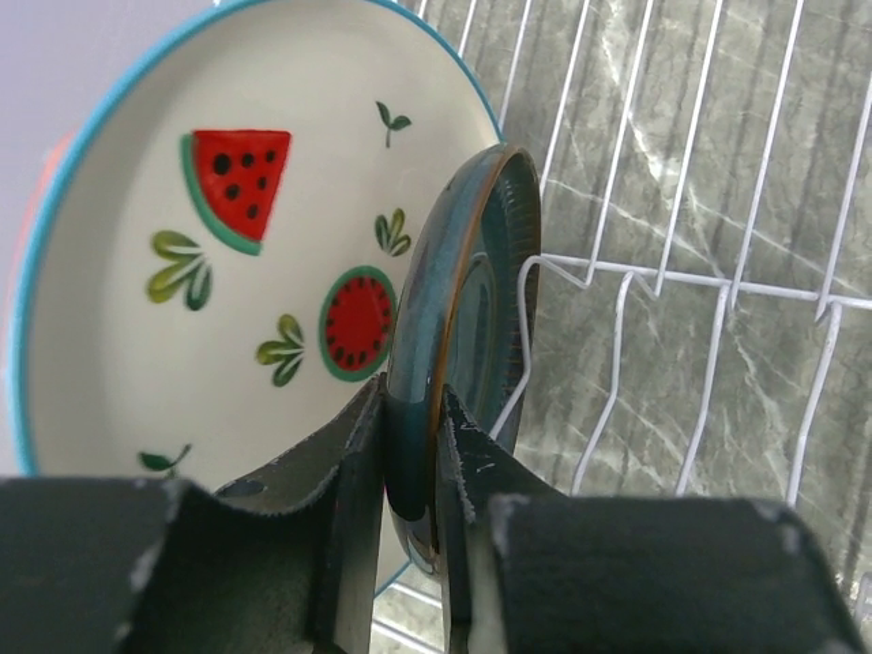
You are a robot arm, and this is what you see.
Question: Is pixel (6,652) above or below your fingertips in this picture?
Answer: In the picture, pixel (6,652) is below the fingertips.

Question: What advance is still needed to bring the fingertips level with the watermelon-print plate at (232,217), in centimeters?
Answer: 3.0cm.

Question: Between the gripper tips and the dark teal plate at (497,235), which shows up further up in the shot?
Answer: The dark teal plate at (497,235) is further up in the shot.

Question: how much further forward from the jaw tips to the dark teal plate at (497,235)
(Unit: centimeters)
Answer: Looks like 7.8cm.

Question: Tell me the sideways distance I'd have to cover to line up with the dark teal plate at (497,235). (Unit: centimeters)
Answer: 2.9cm right to line up with the dark teal plate at (497,235).

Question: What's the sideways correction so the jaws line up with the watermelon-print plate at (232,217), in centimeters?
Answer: Roughly 4.8cm left for the watermelon-print plate at (232,217).

